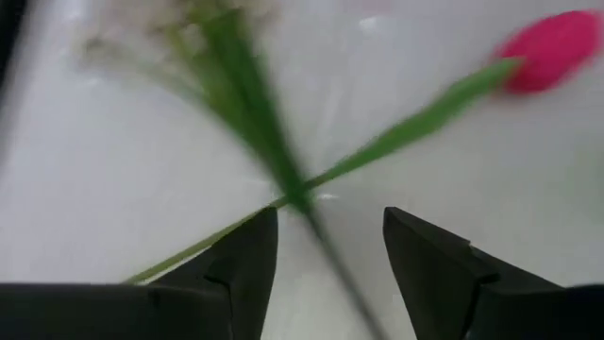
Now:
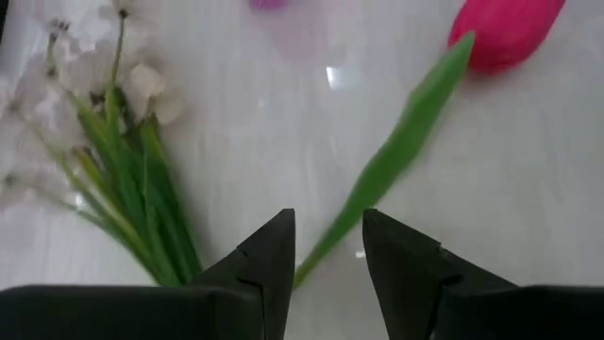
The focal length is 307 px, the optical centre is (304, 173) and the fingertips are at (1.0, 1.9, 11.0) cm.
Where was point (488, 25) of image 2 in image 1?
[531, 55]
